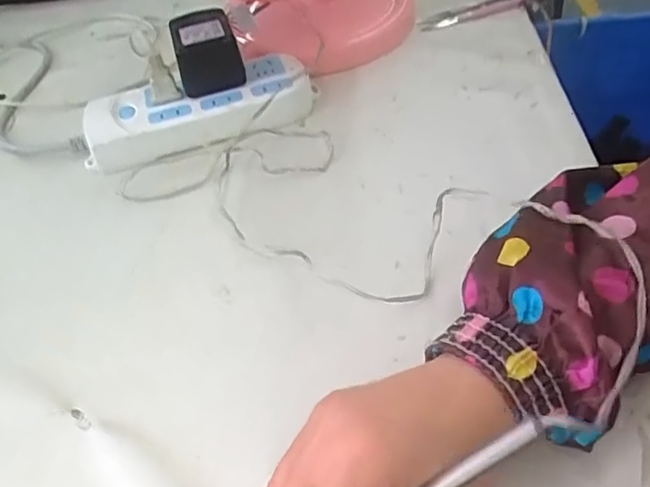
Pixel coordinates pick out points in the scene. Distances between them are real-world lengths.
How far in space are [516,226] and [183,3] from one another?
0.541m

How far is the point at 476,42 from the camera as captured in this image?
544mm

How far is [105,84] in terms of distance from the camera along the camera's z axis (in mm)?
580

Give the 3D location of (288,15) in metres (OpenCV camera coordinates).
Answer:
(-0.033, -0.206, 0.545)

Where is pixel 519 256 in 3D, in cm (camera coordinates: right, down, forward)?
(8.8, 0.6, 27.3)

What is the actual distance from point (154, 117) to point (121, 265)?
145 millimetres

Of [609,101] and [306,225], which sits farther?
[609,101]

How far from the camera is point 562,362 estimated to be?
0.820ft

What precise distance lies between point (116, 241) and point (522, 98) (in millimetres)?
326

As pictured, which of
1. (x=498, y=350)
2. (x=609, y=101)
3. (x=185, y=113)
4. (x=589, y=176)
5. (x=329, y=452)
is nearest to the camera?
(x=329, y=452)

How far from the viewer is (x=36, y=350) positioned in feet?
1.149

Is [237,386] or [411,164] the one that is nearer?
[237,386]

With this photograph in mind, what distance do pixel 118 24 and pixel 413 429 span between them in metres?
0.596

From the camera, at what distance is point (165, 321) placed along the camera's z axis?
0.356 meters

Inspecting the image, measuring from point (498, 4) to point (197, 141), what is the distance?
1.029ft

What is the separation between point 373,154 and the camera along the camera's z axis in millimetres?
451

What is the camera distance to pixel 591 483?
268 millimetres

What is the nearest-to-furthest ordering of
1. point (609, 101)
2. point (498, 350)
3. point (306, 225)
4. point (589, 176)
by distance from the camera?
point (498, 350)
point (589, 176)
point (306, 225)
point (609, 101)

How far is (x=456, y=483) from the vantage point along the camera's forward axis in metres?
0.213

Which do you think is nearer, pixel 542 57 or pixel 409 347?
pixel 409 347

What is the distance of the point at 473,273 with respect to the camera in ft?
0.940

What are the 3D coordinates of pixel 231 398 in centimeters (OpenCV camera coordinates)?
(-4.9, 8.1, 31.6)

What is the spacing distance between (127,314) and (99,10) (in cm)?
51.4
